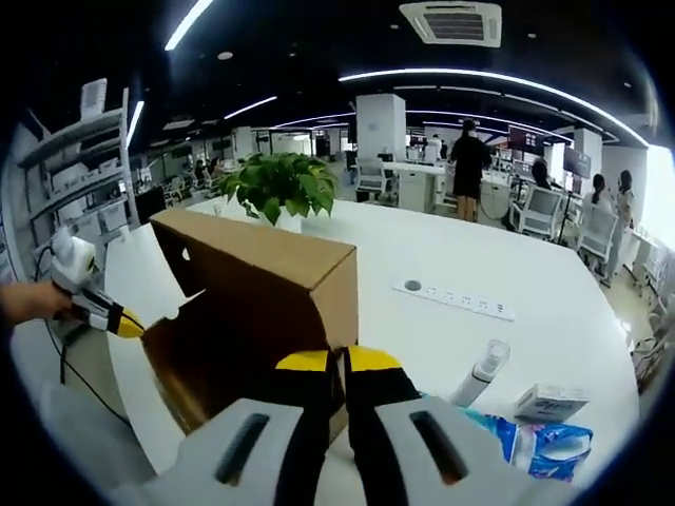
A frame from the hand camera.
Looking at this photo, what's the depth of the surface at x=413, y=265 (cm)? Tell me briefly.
The z-distance from the camera to the surface at x=413, y=265 is 56.6 centimeters.
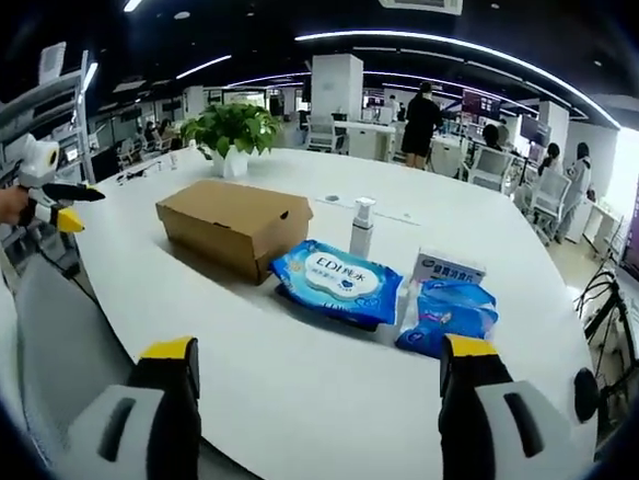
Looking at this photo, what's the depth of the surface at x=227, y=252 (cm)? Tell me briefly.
The z-distance from the camera to the surface at x=227, y=252 is 34.8 centimeters.
